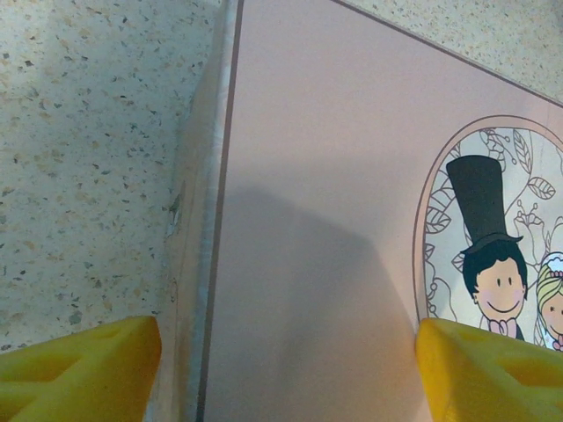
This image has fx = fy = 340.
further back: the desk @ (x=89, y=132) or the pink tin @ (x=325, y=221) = The desk
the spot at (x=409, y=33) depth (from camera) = 11.2cm
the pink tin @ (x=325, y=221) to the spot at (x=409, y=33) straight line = 7.3cm
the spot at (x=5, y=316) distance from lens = 12.2cm
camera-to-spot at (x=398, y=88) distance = 10.6cm
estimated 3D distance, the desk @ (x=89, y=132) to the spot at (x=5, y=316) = 7.6cm
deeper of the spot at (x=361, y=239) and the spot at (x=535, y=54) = The spot at (x=535, y=54)
